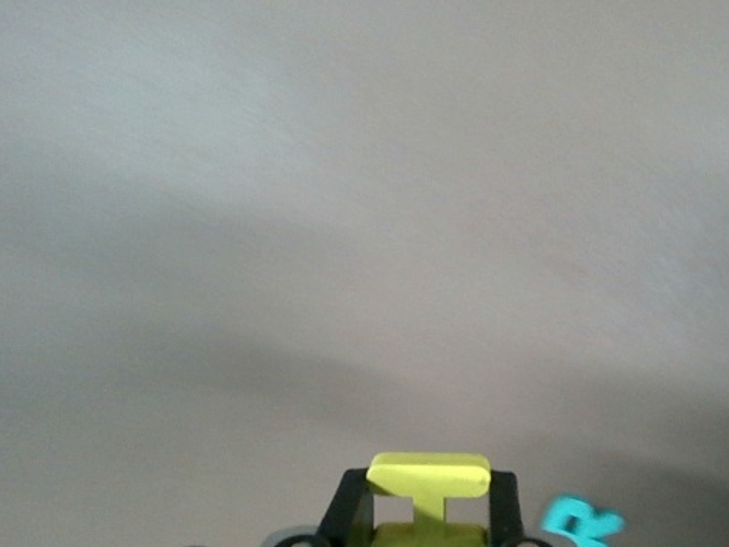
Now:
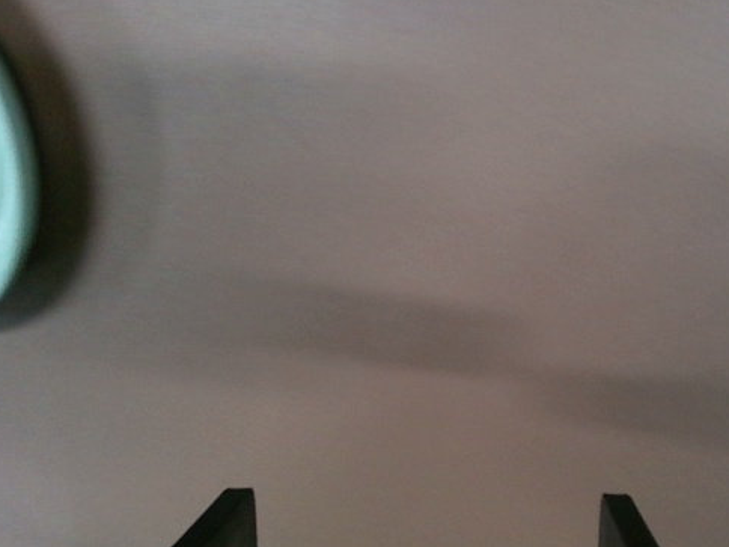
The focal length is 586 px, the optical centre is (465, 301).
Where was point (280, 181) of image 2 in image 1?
[58, 260]
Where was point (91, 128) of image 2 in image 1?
out of view
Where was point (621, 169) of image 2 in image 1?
[339, 298]
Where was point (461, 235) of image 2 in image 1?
[205, 331]
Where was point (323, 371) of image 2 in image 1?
[56, 438]
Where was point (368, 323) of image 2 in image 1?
[109, 397]
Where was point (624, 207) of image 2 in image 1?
[339, 328]
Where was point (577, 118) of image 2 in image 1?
[310, 253]
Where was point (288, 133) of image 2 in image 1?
[74, 222]
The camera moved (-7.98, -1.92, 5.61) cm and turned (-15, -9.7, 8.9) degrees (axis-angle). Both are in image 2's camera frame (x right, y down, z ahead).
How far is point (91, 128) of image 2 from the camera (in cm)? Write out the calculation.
In image 1: out of view, so can't triangulate
Depth by eye ≈ 25.5 cm
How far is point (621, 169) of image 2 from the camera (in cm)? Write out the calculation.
In image 1: (339, 298)
Lens distortion: small
Corrected for the turn = (339, 298) rotated by (15, 9.7, -8.9) degrees = (427, 155)
Shift in x = 427 − 621 = -194 px
Pixels from centre = 427 − 465 = -38 px
Depth = (focal length × move right − pixels from centre × move ahead) ÷ shift = (586 × (-7.98) − (-38) × 5.61) ÷ (-194) = (-4676.28 − (-213.18)) ÷ (-194) = -4463.1 ÷ (-194) = 23.0 cm
